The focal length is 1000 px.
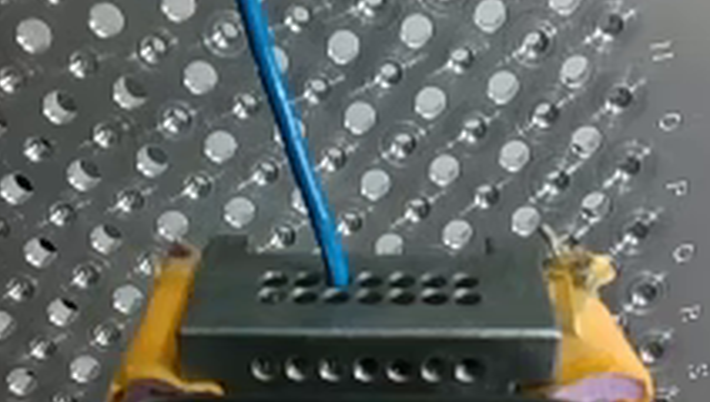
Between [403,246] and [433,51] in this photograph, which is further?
[403,246]

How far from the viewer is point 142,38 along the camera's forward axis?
270 mm

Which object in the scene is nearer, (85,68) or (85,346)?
(85,68)

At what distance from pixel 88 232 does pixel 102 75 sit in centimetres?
4.7

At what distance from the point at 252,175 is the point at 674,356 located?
0.138 metres

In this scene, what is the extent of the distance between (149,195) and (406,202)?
0.241ft

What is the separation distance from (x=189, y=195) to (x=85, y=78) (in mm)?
43

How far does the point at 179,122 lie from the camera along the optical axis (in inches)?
11.00

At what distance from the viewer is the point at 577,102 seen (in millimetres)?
273

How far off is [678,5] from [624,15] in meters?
0.014

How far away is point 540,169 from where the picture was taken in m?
0.280

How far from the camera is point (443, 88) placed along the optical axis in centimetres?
27.3

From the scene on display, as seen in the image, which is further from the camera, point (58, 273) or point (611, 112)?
point (58, 273)

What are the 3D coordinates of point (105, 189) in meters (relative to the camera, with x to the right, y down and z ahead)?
(-0.071, -0.003, 0.286)

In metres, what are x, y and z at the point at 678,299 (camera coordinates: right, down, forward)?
(0.095, 0.029, 0.294)

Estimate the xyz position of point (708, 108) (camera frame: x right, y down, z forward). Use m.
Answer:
(0.096, -0.025, 0.273)

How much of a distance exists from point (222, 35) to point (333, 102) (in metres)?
0.034

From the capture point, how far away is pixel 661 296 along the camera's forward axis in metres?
0.294

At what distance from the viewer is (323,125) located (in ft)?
0.909

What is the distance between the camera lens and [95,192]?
0.286 meters

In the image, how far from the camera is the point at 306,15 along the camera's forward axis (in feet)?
0.880
